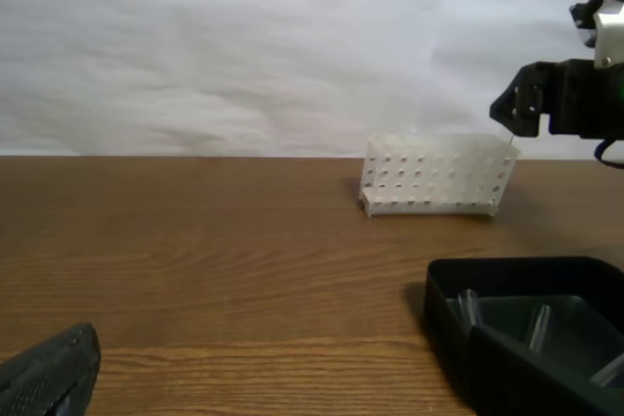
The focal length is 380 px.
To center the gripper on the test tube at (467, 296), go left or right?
Right.

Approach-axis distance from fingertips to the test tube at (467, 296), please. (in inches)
Roughly 8.5 in.

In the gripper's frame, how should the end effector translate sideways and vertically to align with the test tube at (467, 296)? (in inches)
Right: 6.4 in and down: 6.1 in.

